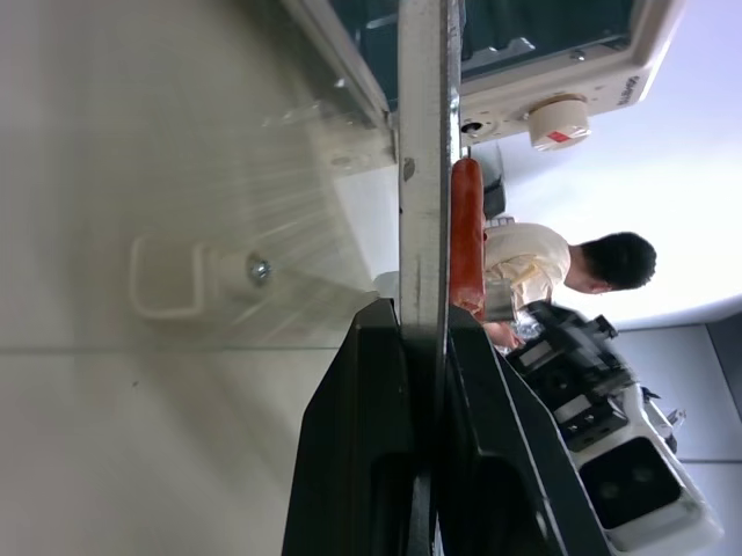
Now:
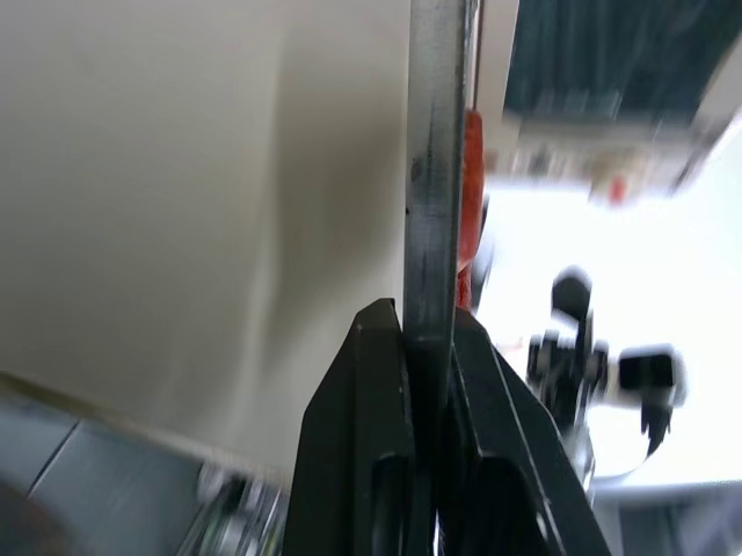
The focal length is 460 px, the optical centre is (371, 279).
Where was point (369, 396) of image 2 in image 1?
on the gripper
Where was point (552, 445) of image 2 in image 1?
on the gripper
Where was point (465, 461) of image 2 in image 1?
on the gripper
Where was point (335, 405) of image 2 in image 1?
on the gripper
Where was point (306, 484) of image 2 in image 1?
on the gripper
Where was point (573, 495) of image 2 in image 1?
on the gripper
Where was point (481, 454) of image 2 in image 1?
on the gripper
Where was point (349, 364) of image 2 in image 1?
on the gripper
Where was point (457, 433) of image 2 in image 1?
on the gripper
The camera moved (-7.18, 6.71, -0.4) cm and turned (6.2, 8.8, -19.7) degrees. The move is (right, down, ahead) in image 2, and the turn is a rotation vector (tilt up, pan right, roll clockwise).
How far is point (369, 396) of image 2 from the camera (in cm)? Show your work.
Same point in image 1: it moves with the camera, so can't triangulate
Depth by eye: about 6.2 cm
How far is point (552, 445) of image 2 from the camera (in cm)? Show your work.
Same point in image 1: it moves with the camera, so can't triangulate
Depth by eye: about 6.0 cm
